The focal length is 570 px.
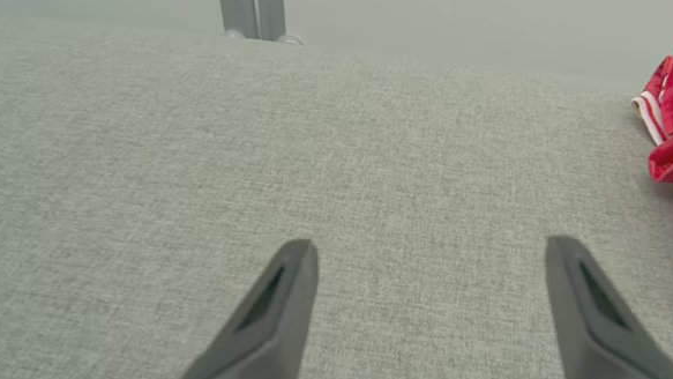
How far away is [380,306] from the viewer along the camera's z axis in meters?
0.19

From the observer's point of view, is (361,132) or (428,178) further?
(361,132)

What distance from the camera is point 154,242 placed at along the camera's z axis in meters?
0.21

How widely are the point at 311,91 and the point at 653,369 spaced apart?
25.9cm

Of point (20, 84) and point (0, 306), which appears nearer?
point (0, 306)

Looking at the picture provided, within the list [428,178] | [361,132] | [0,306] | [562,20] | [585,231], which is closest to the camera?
[0,306]

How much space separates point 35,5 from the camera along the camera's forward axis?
751 millimetres

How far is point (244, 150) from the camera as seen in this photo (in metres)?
0.26

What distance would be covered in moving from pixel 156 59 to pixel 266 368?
0.972 ft

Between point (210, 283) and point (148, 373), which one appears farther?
point (210, 283)

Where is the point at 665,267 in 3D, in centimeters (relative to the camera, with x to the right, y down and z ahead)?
(12.4, 2.9, 20.1)

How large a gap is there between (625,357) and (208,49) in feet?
1.10

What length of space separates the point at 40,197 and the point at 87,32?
0.611ft

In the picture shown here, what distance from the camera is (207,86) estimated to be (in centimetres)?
31.3

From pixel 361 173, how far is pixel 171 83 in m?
0.13

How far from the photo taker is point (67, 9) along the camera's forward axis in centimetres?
74.8

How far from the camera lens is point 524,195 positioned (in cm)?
23.5

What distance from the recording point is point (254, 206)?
228mm

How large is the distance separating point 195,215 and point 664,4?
23.19 inches

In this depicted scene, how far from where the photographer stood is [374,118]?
11.33 inches

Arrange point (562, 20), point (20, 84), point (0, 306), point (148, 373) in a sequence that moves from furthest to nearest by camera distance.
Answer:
point (562, 20) → point (20, 84) → point (0, 306) → point (148, 373)

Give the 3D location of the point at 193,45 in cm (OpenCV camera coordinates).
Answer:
(-8.8, -8.9, 37.3)

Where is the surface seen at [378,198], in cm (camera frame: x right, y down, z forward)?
(1.7, 0.4, 23.2)
